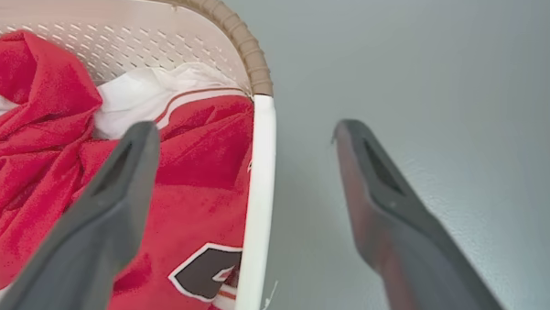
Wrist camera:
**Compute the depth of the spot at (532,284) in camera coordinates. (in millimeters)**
The spot at (532,284) sits about 308 mm away.

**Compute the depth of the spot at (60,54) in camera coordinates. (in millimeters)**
The spot at (60,54) sits about 295 mm away.

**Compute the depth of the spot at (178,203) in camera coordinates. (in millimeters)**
The spot at (178,203) sits about 278 mm away.

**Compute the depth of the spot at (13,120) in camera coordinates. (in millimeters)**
The spot at (13,120) sits about 291 mm away.

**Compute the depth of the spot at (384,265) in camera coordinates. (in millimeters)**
The spot at (384,265) sits about 86 mm away.

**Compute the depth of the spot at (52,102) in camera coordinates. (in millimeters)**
The spot at (52,102) sits about 297 mm away.

